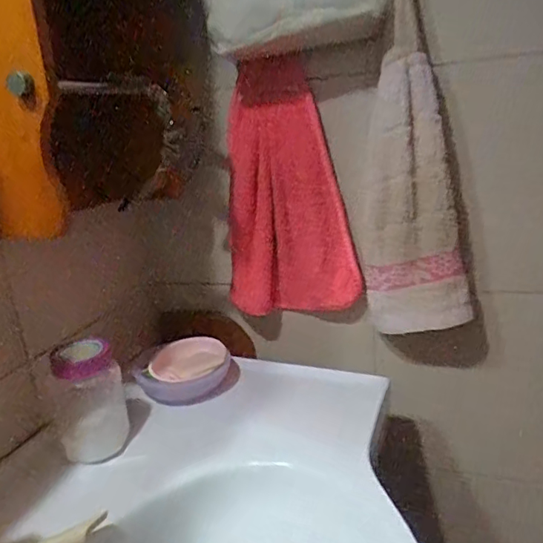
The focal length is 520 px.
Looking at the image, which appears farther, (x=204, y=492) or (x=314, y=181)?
(x=314, y=181)

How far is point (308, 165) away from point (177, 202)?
195 millimetres

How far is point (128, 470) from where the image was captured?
57.6 centimetres

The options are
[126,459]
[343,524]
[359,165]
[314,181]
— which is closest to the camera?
[343,524]

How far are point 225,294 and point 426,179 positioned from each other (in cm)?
33.8

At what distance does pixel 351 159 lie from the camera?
0.73m

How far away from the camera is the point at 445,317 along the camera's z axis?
0.67 m

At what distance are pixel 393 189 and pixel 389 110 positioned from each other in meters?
0.13

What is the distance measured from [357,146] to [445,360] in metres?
0.32

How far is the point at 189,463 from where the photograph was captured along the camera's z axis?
0.58 meters

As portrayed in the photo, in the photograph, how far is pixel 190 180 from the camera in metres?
0.71

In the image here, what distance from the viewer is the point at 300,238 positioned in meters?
0.71

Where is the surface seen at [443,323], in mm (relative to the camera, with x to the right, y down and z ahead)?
(223, 67, 676)

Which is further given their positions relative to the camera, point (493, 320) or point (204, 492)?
point (493, 320)

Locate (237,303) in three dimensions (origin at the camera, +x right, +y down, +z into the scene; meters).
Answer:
(-0.053, 0.050, 0.802)

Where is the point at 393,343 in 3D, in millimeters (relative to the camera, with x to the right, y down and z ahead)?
(171, 100, 729)

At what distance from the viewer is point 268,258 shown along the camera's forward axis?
74.6 centimetres

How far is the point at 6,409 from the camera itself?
533mm

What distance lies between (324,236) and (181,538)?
0.39 metres

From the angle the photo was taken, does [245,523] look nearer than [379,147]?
Yes

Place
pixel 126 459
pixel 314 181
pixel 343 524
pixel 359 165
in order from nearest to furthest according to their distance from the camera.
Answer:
pixel 343 524 < pixel 126 459 < pixel 314 181 < pixel 359 165

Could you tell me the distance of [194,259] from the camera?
771 millimetres

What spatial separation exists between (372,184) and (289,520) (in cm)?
44.1
